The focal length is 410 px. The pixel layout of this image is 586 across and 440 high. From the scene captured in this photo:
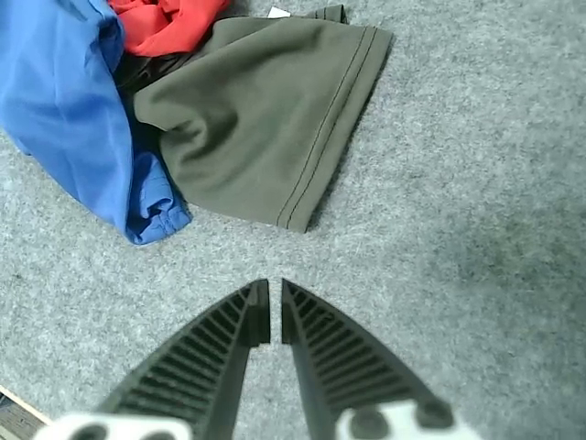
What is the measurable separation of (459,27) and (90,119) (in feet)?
0.79

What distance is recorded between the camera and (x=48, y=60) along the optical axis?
0.840ft

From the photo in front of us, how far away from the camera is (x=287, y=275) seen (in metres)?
0.26

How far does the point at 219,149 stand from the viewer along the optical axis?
28.4 centimetres

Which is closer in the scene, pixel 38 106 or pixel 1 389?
pixel 38 106

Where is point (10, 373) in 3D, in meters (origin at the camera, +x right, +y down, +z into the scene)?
(-0.209, 0.113, 0.306)

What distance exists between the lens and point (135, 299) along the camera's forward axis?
0.951 ft

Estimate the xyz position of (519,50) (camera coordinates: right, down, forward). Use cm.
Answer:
(13.7, -10.2, 24.9)

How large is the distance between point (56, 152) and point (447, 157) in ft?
0.83

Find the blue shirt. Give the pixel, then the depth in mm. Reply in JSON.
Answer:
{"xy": [65, 102], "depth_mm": 260}

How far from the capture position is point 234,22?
27.7 centimetres

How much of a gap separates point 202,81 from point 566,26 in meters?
0.22

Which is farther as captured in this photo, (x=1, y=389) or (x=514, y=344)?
(x=1, y=389)

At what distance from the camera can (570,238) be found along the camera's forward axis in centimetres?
22.4

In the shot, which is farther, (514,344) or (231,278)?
(231,278)

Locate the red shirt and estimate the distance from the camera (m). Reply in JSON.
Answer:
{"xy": [160, 23], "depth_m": 0.282}

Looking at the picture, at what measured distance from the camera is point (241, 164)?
0.904 ft

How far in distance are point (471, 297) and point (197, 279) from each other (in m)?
0.17

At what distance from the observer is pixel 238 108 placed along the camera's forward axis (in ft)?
0.93
